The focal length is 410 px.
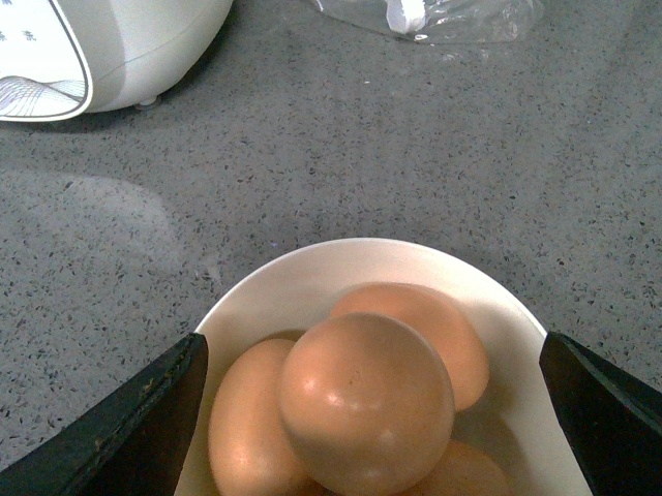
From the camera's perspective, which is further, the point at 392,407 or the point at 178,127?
the point at 178,127

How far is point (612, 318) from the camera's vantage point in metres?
0.17

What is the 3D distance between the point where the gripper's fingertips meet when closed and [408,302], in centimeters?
3.6

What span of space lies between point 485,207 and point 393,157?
59 mm

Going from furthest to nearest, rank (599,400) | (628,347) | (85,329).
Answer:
(85,329) → (628,347) → (599,400)

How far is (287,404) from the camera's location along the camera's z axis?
90mm

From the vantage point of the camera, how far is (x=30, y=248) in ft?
0.70

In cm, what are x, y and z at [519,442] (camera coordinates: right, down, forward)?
(5.6, 5.6, 12.1)

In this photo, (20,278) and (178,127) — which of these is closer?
(20,278)

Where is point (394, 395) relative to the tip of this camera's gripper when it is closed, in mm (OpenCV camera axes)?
(5, 6, -19)

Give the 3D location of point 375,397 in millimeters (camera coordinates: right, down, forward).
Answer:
(9, 28, 81)

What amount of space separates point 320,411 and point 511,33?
12.41 inches

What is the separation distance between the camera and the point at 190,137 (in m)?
0.26

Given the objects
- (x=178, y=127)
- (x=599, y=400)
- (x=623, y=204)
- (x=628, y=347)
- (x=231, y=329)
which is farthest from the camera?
(x=178, y=127)

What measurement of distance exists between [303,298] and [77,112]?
0.19 metres

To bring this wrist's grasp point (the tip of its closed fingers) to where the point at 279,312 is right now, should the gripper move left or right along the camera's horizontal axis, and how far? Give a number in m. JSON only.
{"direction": "left", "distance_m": 0.026}

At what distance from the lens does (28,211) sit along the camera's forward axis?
230 millimetres

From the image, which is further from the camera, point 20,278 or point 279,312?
point 20,278

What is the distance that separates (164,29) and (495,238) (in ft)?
0.70

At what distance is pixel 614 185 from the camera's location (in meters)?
0.21

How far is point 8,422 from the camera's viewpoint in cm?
16.3

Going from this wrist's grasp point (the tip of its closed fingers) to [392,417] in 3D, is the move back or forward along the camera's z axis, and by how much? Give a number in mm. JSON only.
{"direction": "back", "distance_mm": 19}

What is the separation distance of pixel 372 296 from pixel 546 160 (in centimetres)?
15.3

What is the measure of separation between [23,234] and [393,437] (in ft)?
0.76

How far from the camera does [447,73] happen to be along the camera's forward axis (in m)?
0.28

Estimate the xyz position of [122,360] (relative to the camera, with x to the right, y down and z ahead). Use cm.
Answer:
(-8.9, 4.6, 17.5)

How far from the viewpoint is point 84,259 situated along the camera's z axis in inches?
8.15
